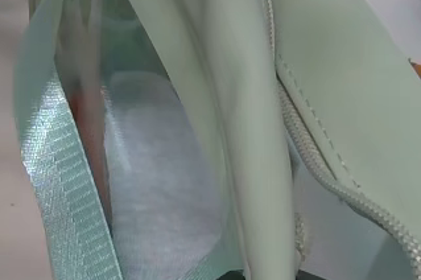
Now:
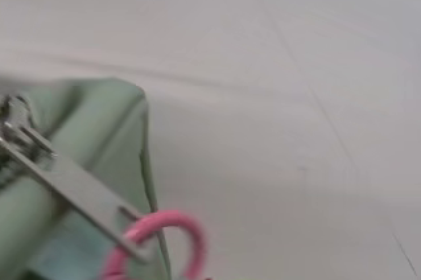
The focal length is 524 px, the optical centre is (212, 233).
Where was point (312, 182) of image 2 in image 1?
out of view
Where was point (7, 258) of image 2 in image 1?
moved
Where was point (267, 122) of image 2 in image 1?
out of view
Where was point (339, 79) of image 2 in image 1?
out of view
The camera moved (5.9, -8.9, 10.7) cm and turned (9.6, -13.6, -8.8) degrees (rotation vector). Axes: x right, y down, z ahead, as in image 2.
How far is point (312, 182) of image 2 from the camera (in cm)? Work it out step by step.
Match in image 1: out of view, so can't triangulate
Depth by eye ≈ 34.2 cm
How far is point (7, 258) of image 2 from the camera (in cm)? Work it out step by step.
Match in image 1: it moved, so can't triangulate
Depth by eye ≈ 7.5 cm
